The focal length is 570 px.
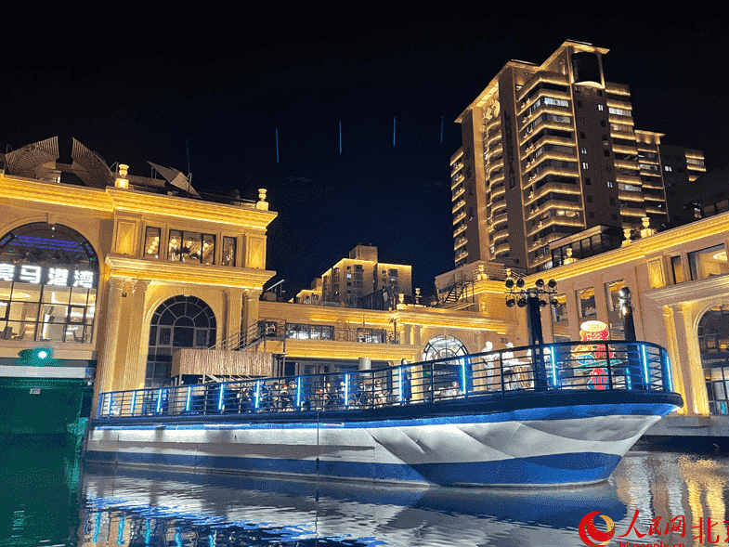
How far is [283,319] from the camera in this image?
127 ft

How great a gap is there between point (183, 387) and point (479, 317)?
27.6m

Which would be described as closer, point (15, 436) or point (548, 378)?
point (548, 378)

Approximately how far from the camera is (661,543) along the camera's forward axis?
763cm

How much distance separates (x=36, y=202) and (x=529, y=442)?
27.7 m

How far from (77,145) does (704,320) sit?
3980cm

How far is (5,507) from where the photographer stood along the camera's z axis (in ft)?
38.2

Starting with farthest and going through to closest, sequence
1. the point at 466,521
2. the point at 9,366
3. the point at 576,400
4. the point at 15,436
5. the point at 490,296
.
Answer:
1. the point at 490,296
2. the point at 15,436
3. the point at 9,366
4. the point at 576,400
5. the point at 466,521

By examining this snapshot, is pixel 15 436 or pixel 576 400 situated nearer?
pixel 576 400

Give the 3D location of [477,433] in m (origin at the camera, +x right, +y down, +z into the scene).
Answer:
(2.55, 3.60, 12.90)

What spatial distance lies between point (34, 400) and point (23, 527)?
35666mm

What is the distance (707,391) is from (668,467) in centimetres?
2072

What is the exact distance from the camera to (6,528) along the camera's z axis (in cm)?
935

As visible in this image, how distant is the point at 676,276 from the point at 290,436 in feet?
101

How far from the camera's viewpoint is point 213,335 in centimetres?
3121

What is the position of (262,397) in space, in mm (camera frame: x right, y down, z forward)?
(-3249, 3928, 18199)

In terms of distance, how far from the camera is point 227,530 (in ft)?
29.4

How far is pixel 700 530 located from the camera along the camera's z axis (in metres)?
8.29

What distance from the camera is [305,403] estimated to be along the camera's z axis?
1657cm

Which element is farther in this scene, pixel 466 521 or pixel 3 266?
pixel 3 266

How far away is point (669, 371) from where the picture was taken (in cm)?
1351

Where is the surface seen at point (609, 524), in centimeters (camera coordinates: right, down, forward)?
(383, 392, 897)

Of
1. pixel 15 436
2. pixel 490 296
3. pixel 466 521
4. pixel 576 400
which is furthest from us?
pixel 490 296
